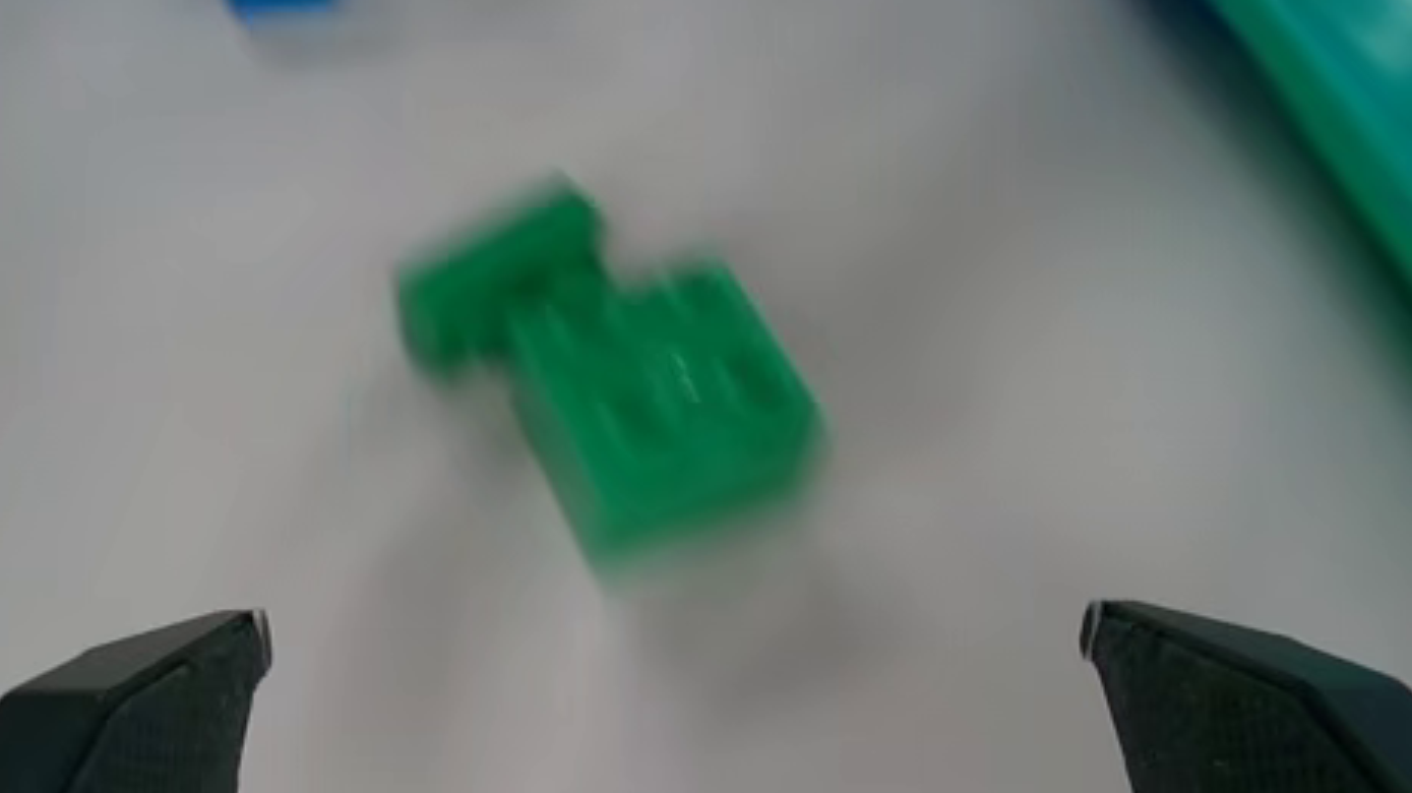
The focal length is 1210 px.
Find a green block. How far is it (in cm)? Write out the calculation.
Position in the image: (666, 410)
Opposite edges: (535, 447), (784, 355)
Apparent span = sqrt((784 - 535)^2 + (447 - 355)^2) = 265 px
Physical span: about 3.6 cm
Distance = focal length * physical span / apparent span = 1210 * 3.6 / 265 = 16.4 cm
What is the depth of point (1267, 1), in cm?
18.4
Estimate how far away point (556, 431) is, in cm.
16.2
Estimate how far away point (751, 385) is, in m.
0.162
